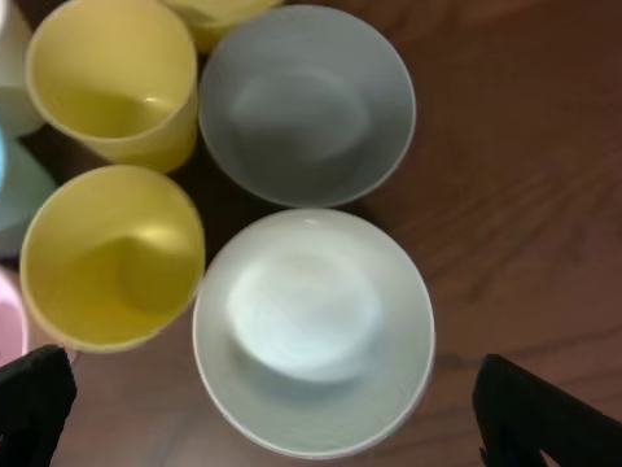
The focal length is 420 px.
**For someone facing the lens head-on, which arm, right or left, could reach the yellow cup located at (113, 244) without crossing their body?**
right

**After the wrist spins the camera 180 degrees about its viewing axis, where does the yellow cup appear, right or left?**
right

